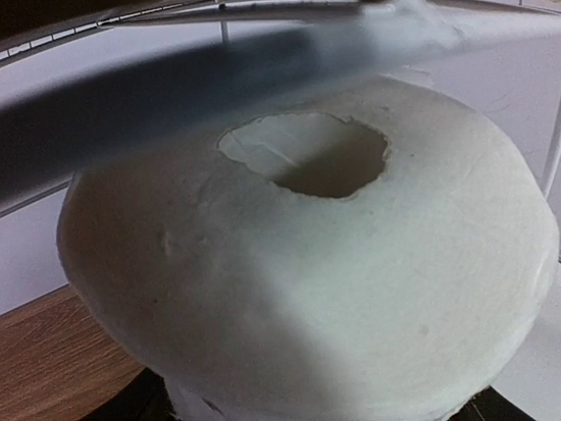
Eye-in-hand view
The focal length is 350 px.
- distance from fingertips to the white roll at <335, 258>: 5.3 centimeters
